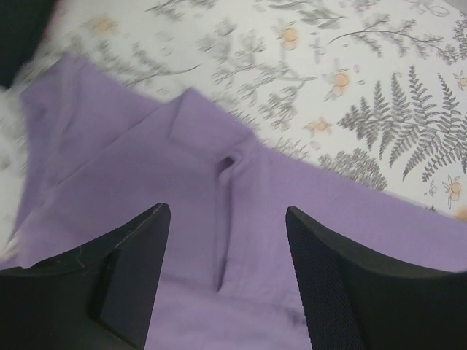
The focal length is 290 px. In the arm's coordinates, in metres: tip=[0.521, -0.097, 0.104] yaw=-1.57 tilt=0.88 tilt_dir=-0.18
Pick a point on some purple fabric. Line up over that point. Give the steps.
Purple fabric: pixel (115, 152)
Spot straight below the gripper: (205, 198)
Gap right in the image ≈ -0.069 m
Gap up in the image ≈ 0.036 m
Image right, in the arm's axes = (cos(yaw), sin(yaw)) = (cos(-1.57), sin(-1.57)) = (0.001, -1.000)
Image up, in the arm's axes = (-sin(yaw), cos(yaw)) = (1.000, 0.001)
Move = gap right × image right + gap up × image up = -0.069 × (0.001, -1.000) + 0.036 × (1.000, 0.001) = (0.036, 0.069) m
Target = tip + move = (0.521, -0.097) + (0.036, 0.069) = (0.557, -0.028) m
Distance to move = √(0.036² + 0.069²) = 0.078 m
Lined up before the move (within 0.02 m)? 0.078 ≥ 0.02, so no
